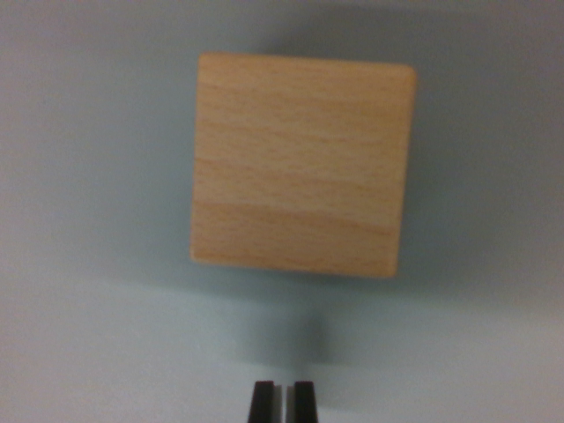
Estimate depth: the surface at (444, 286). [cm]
approximately 15.5 centimeters
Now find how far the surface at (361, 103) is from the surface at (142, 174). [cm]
approximately 7.3 centimeters
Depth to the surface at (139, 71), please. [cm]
approximately 15.0 centimeters
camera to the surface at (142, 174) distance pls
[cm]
approximately 15.4 centimeters
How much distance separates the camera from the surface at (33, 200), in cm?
approximately 15.6 centimeters
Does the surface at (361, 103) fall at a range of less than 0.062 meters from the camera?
no
